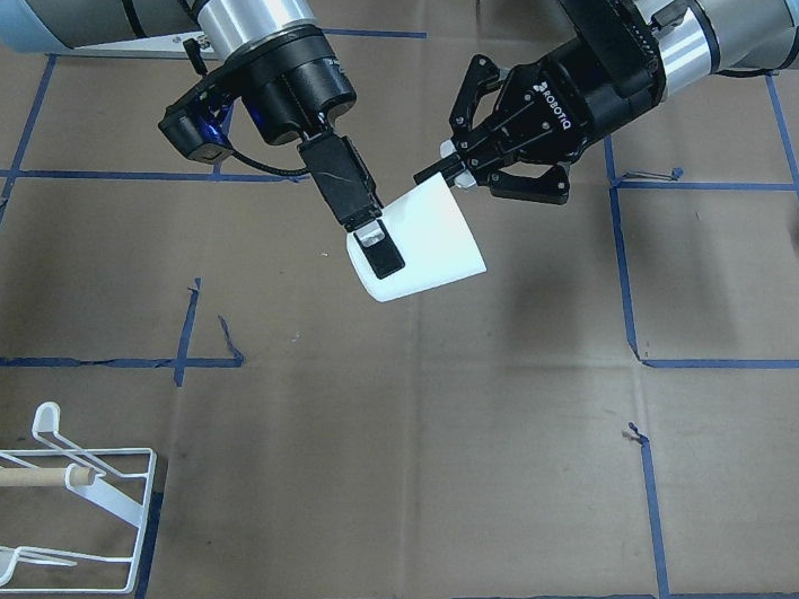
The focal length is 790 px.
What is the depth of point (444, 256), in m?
0.557
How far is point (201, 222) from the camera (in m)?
0.932
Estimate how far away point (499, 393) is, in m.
0.838
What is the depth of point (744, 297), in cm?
91.1
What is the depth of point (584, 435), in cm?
82.6
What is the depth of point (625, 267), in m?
0.925
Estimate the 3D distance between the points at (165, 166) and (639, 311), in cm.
59.4
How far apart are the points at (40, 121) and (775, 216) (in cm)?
92.7
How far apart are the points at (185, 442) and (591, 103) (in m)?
0.542
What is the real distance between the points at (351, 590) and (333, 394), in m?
0.194
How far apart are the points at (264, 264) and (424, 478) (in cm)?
30.8
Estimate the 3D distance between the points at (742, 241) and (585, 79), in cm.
48.1
